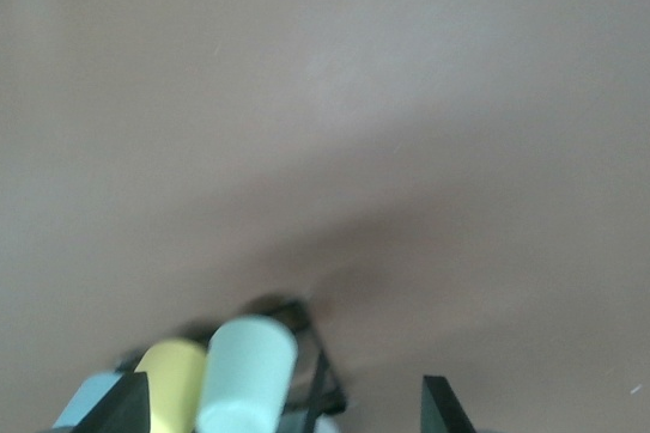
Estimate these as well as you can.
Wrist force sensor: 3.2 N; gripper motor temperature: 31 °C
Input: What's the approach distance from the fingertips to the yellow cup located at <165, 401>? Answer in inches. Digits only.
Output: 7.0
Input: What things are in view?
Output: A yellow cup-like object, two light blue or mint ones, a black rack-like frame and dark gripper fingers are in view against a plain beige-grey surface.
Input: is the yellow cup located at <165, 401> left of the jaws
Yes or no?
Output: Yes
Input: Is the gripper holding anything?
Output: Nothing is visible between the gripper's fingers, so it doesn't seem to be holding anything.
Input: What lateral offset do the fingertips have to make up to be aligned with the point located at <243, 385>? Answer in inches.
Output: 1.7 to the left
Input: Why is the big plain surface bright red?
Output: It isn't red; the plain surface is a beige-grey colour.
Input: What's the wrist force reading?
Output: 3.2 N
